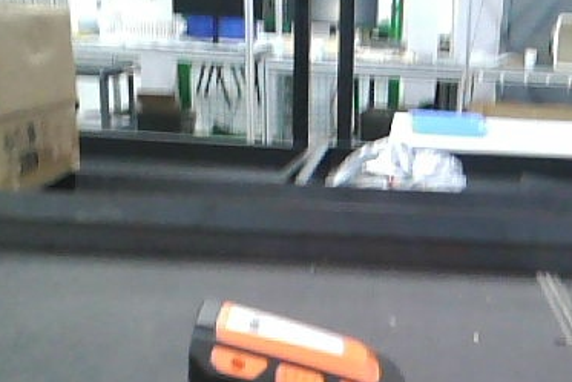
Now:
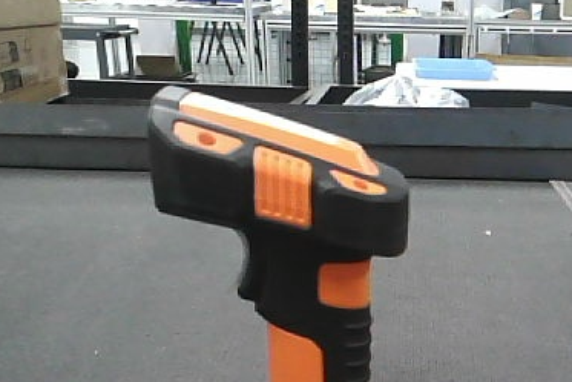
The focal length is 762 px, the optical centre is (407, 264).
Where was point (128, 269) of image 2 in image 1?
[140, 376]
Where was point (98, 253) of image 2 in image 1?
[113, 357]
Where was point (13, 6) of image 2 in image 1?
[32, 92]
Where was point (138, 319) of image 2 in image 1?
out of view
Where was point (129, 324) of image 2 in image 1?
out of view
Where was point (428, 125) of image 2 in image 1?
[423, 219]
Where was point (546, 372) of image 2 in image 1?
out of view
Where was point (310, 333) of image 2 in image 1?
out of view
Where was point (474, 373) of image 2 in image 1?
out of view
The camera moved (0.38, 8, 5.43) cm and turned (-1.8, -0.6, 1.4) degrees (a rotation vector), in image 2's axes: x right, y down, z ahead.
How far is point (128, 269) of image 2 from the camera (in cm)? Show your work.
Match in image 1: (140, 376)
Lens distortion: small
With the camera's turn undone = (140, 376) rotated by (1.8, 0.6, -1.4) degrees = (153, 358)
Parallax in y = 358 - 269 = 89 px
Pixels from centre = 358 - 264 = 94 px
Depth = (focal length * move down - pixels from centre * move ahead) / parallax = (762 * 8 - 94 * 5.43) / 89 = (6096 - 510.42) / 89 = 5585.58 / 89 = 62.8 cm
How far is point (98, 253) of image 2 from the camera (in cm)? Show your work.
Match in image 1: (113, 357)
Lens distortion: small
With the camera's turn undone = (113, 357) rotated by (1.8, 0.6, -1.4) degrees = (125, 339)
Parallax in y = 339 - 253 = 86 px
Pixels from centre = 339 - 264 = 75 px
Depth = (focal length * move down - pixels from centre * move ahead) / parallax = (762 * 8 - 75 * 5.43) / 86 = (6096 - 407.25) / 86 = 5688.75 / 86 = 66.1 cm
